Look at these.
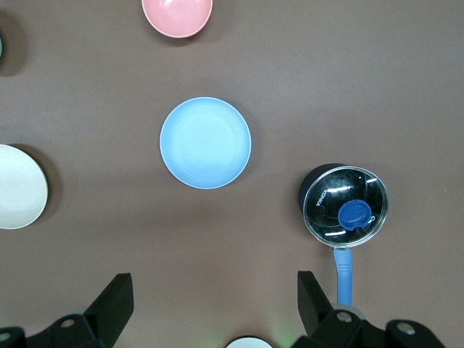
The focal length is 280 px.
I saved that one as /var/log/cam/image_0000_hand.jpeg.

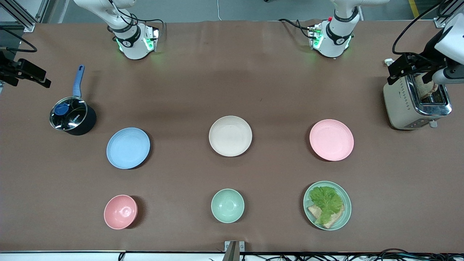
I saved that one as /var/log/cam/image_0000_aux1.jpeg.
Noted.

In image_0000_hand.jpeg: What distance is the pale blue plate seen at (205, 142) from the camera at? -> Roughly 24.6 inches
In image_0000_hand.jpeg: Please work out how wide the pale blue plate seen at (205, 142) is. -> Roughly 7.8 inches
